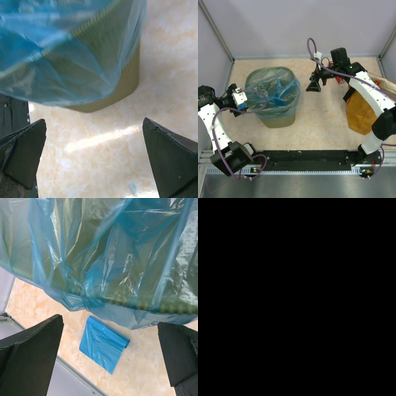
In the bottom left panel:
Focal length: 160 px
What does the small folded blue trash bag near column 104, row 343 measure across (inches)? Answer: about 4.5 inches
